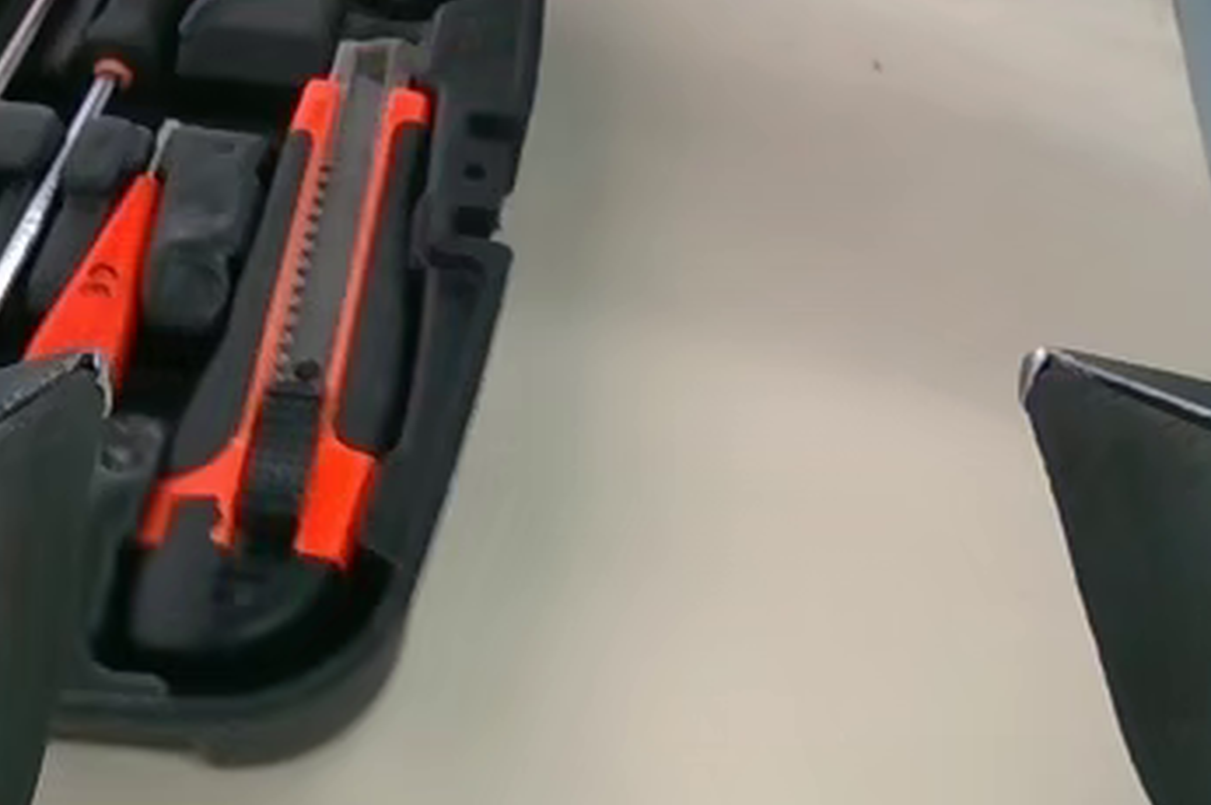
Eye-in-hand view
Query: What is the depth value of the orange-and-black utility knife at (x=292, y=421)? No need to be exact. Use a full sentence.
Result: From the viewpoint of this photo, the orange-and-black utility knife at (x=292, y=421) is 10 in away.
Query: For the orange-and-black utility knife at (x=292, y=421), is its width over 2 in?
Result: no
